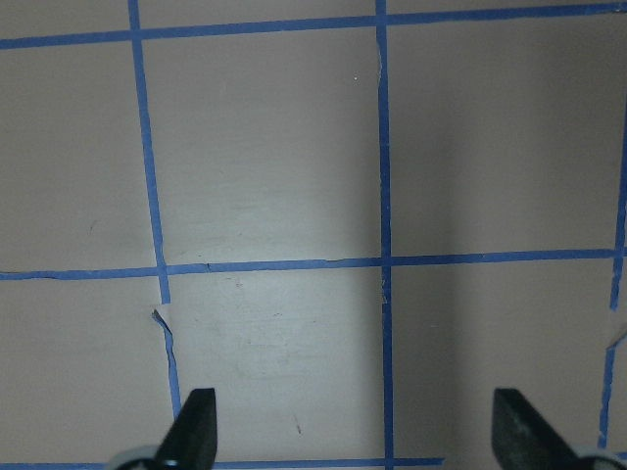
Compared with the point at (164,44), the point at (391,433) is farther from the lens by 7 centimeters.
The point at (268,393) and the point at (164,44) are 38 centimeters apart.
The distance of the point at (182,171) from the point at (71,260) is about 16 centimeters.
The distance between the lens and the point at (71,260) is 49 centimeters.
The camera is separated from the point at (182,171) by 47 centimeters.
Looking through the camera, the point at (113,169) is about 47 centimeters away.
